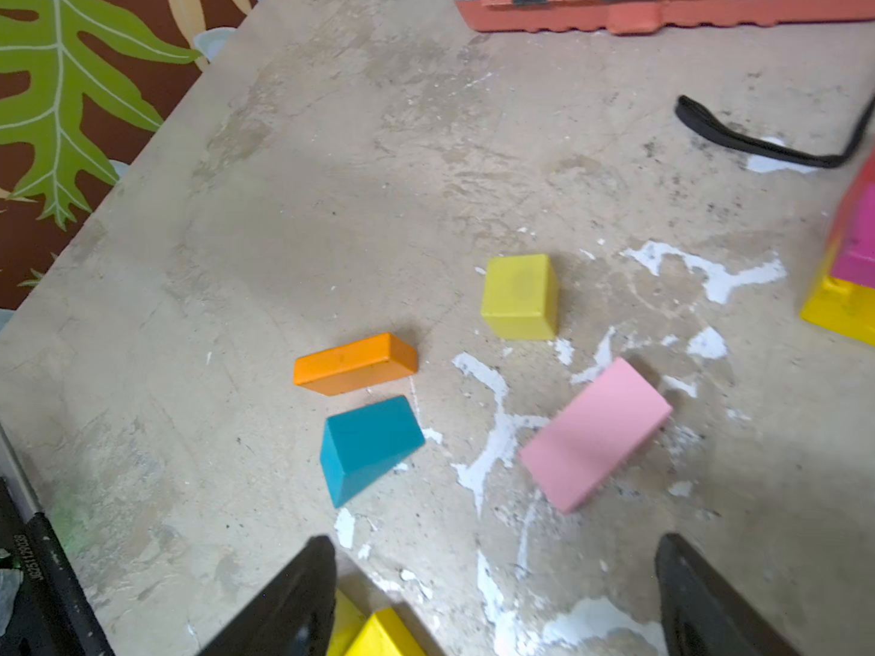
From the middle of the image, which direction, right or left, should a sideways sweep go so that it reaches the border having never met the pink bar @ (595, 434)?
left
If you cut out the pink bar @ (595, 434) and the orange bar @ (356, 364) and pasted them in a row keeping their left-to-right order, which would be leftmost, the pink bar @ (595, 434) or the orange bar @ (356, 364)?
the orange bar
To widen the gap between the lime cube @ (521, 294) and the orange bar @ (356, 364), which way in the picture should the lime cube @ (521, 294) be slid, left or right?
right
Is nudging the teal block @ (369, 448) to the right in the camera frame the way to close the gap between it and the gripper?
yes
